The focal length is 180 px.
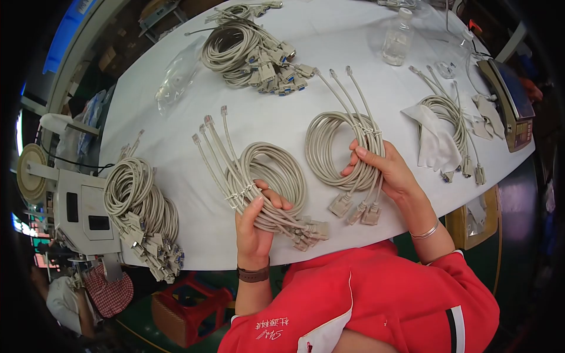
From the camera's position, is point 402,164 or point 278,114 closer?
point 402,164

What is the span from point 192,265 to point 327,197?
0.39 meters

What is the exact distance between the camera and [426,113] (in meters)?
0.28

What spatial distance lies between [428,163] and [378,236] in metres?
0.19

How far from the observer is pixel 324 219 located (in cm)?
34.5

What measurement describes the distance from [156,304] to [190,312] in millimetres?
217

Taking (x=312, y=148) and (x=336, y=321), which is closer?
(x=336, y=321)

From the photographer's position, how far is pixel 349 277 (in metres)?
0.20

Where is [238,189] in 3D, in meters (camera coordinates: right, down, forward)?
(-0.067, 0.020, 0.274)

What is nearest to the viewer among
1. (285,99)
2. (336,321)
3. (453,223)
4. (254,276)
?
(336,321)

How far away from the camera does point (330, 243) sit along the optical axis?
1.125 ft

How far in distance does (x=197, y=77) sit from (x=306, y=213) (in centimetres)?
52.8

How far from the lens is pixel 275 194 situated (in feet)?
0.88

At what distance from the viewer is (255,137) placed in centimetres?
42.0

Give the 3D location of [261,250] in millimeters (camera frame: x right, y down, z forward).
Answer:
(-35, 123, 285)

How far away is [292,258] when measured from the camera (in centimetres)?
34.8

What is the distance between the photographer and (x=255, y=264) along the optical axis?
0.928ft

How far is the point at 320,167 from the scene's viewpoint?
14.02 inches

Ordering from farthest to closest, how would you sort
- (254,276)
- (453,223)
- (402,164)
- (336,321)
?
(453,223) → (254,276) → (402,164) → (336,321)

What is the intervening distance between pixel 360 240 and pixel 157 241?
0.45m

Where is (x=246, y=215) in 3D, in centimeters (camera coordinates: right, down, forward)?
(-5.1, 5.4, 24.6)

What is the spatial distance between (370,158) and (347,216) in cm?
13.1

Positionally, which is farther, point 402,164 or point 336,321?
point 402,164
